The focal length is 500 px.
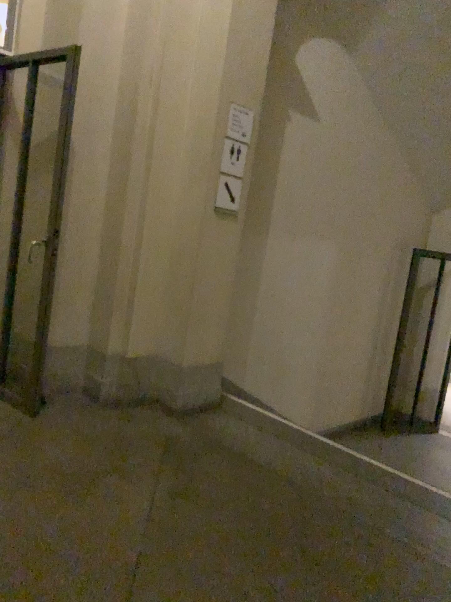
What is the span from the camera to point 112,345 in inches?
131

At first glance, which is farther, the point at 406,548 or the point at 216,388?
the point at 216,388

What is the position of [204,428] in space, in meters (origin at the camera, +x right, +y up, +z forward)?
(-0.13, -0.83, 3.15)

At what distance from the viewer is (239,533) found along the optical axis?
209 cm

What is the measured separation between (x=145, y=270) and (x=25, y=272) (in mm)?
750

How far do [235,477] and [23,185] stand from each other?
88.5 inches

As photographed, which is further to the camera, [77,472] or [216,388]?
[216,388]

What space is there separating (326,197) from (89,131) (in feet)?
7.68

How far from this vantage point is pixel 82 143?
3.21 meters

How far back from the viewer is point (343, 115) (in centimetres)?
466

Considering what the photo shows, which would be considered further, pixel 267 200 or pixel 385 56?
pixel 385 56

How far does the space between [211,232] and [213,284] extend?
0.34 metres

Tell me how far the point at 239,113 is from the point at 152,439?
6.77 ft

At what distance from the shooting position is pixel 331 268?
4.93 m

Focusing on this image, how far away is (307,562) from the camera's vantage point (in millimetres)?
1973

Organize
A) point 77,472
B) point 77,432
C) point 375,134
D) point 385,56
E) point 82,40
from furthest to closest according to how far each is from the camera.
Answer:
point 375,134, point 385,56, point 82,40, point 77,432, point 77,472

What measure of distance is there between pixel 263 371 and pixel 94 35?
2.91 meters

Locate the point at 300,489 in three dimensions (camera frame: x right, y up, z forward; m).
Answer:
(0.39, -0.99, 2.56)

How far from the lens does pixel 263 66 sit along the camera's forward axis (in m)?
3.38

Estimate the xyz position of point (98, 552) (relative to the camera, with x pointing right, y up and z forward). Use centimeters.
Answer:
(-46, -93, 183)

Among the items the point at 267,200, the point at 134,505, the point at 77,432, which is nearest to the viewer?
the point at 134,505

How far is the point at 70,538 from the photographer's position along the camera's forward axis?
6.21ft

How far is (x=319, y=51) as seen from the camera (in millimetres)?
4246
